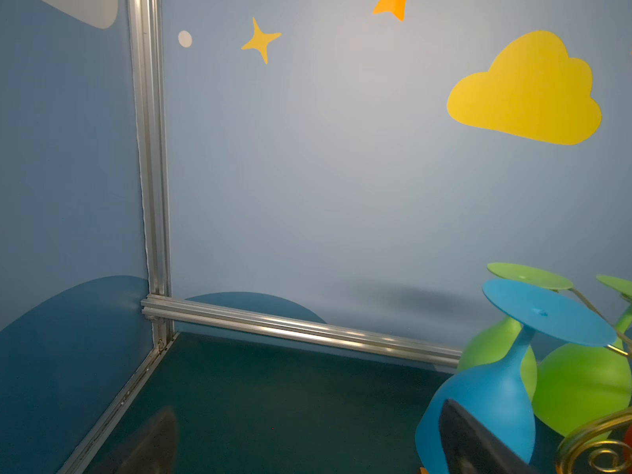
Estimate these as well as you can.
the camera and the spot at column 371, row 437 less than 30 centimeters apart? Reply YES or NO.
NO
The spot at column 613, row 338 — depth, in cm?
17.1 centimeters
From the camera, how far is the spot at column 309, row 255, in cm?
53.4 centimeters
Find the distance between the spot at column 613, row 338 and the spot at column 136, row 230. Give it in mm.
595 millimeters
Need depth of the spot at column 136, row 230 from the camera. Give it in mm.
469 millimeters
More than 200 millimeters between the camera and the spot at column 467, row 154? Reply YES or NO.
YES
